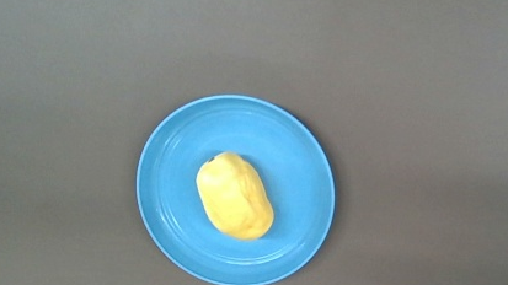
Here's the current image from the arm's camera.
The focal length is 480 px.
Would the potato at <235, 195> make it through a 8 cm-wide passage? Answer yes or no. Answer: yes
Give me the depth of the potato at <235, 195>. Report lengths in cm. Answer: 44.3 cm
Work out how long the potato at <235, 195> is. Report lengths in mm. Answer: 86 mm
